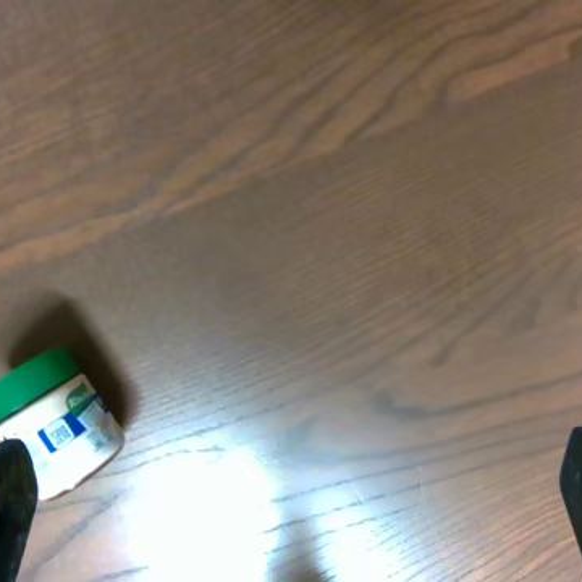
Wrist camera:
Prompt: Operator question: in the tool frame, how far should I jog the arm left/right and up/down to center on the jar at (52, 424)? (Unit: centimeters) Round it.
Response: 15 cm left, 14 cm down

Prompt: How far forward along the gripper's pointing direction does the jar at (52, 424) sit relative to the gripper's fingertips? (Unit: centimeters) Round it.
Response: 18 cm

